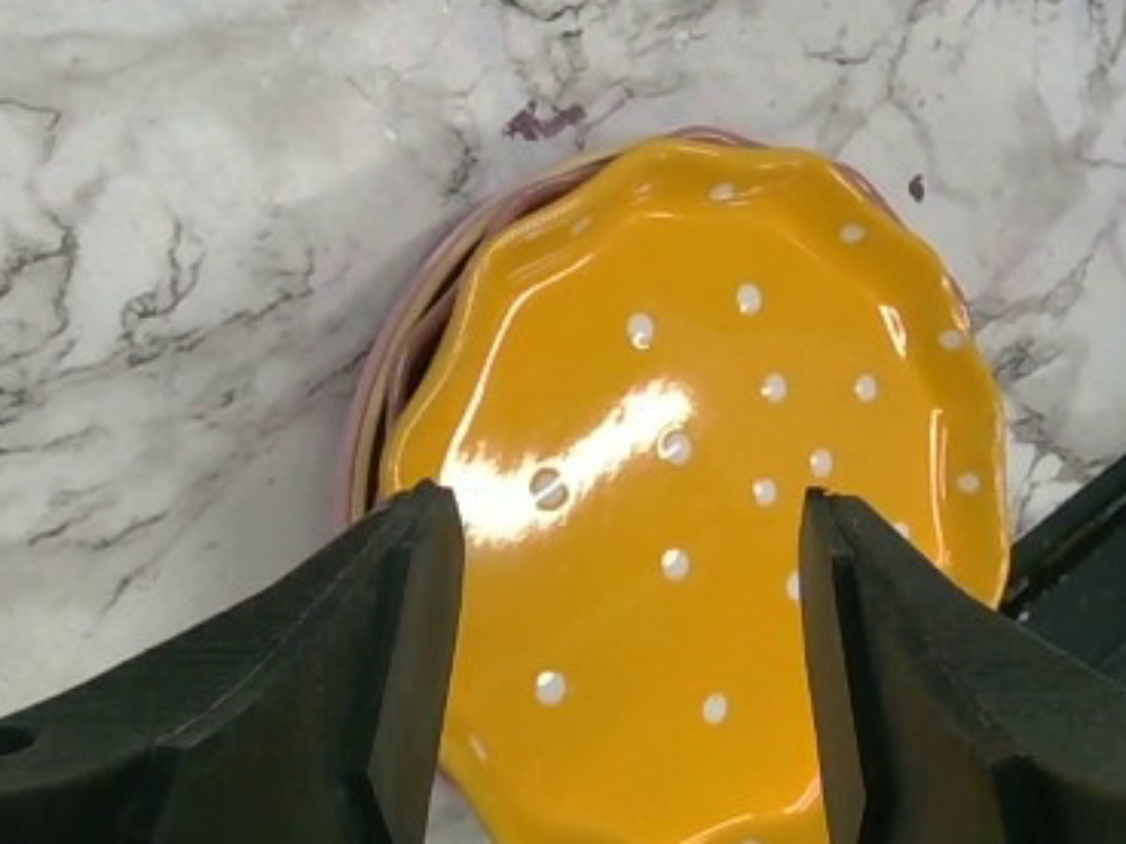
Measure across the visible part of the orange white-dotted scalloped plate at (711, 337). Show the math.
Real size ≈ 18.8 cm
Opposite edges: (491, 830), (874, 204)
Apparent size = sqrt((874 - 491)^2 + (830 - 204)^2) = 734 px
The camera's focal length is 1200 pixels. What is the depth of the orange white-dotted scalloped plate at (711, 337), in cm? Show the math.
Distance = focal length * real size / apparent size = 1200 * 18.8 / 734 = 30.7 cm
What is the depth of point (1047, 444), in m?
0.465
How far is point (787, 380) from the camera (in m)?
0.331
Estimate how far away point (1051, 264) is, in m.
0.463
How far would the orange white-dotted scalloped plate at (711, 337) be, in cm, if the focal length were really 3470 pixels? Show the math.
Distance = focal length * real size / apparent size = 3470 * 18.8 / 734 = 88.9 cm
